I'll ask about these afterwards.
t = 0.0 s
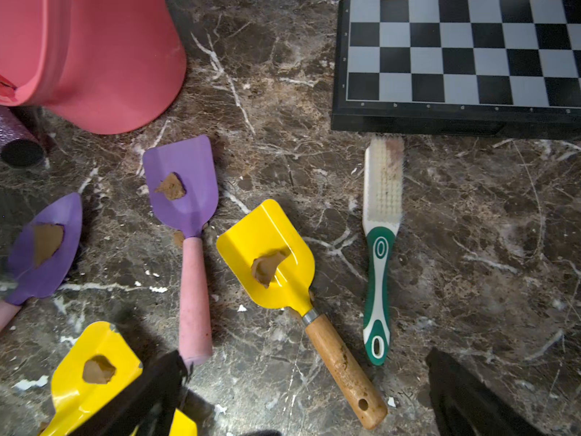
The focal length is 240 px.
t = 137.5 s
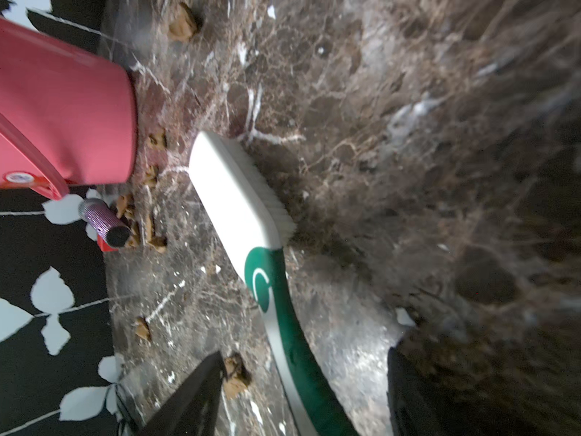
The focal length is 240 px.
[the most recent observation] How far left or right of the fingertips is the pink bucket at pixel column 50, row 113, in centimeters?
27.3 left

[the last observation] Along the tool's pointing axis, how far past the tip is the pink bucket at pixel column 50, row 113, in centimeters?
22.1

